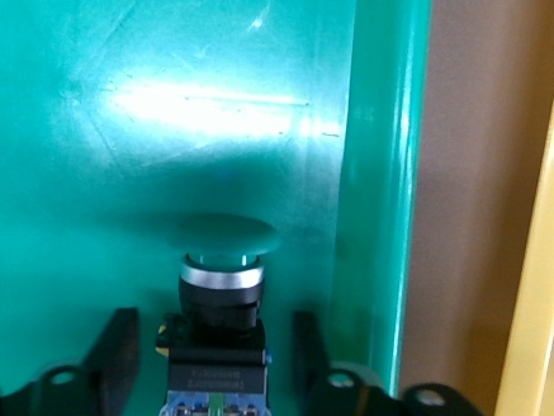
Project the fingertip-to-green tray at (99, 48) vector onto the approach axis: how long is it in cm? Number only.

3.4

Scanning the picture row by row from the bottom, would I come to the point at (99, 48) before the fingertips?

no

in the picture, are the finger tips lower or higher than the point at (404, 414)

higher

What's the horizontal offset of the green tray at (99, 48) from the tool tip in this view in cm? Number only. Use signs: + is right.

-4.6

